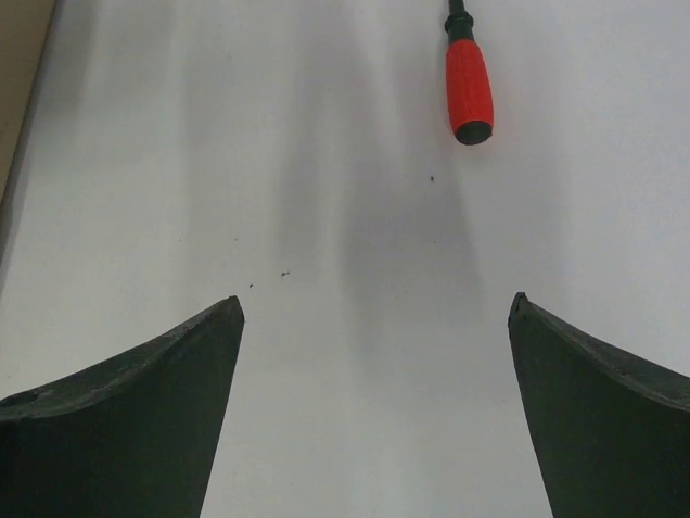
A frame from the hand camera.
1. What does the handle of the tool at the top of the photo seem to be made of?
The handle seems to be made of plastic or rubber.
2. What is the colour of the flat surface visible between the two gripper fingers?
White or light grey
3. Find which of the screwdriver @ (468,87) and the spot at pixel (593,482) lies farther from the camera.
The screwdriver @ (468,87).
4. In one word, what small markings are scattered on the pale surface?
Specks
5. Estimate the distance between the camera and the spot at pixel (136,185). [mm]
Around 278 mm.
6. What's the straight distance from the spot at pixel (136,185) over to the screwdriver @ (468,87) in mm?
Around 193 mm.
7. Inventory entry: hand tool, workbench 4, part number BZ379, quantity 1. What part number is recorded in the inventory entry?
BZ379
